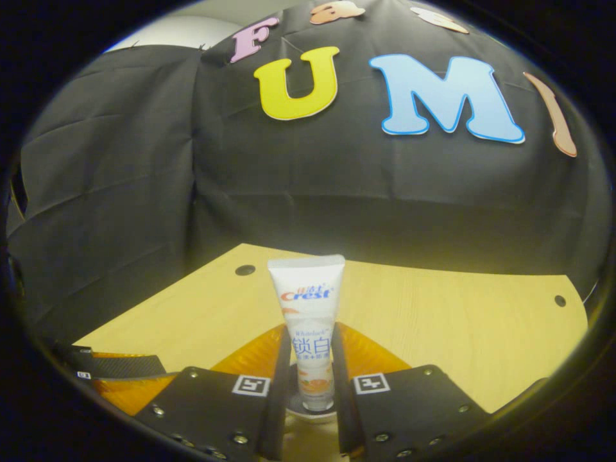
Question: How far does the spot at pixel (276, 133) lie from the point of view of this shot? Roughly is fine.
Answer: 59 centimeters

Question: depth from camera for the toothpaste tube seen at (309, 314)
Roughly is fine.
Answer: 11 centimeters

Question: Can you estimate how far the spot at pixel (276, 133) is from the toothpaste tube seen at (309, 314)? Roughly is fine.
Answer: 64 centimeters

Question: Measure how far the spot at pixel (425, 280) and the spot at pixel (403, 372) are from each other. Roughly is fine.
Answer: 41 centimeters

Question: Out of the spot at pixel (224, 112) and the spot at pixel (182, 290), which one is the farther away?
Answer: the spot at pixel (224, 112)

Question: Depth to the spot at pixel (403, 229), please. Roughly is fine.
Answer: 49 centimeters

